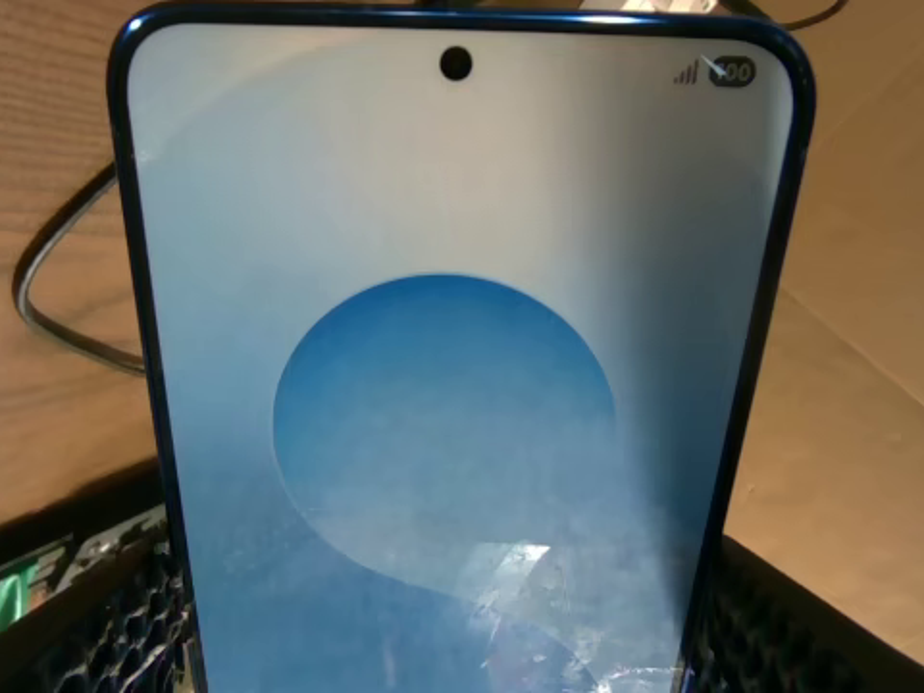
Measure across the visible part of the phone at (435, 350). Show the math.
Real span ≈ 7.2 cm
Opposite edges: (145, 347), (759, 355)
Span in pixels = √((759 - 145)² + (355 - 347)²) = 614 px
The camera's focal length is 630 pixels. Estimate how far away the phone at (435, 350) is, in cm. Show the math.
Distance = focal length · real span / span in pixels = 630 · 7.2 / 614 = 7.4 cm
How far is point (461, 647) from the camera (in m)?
0.088
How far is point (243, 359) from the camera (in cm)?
7.5
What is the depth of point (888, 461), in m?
0.737
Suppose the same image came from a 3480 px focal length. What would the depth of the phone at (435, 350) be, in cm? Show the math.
Distance = focal length · real span / span in pixels = 3480 · 7.2 / 614 = 40.8 cm
